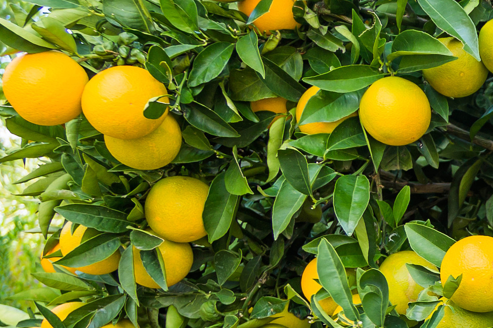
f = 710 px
Tell me if the ripe orange at column 122, row 102 is beyond 40 cm from the camera. Reply YES or NO.
=> YES
how far is it the ripe orange at column 122, row 102 to point column 416, row 38
(Unit: cm) Just the number.
=> 27
From this vantage point, how far off is point column 468, row 293? (Unit: cm) Just the number.
=> 62
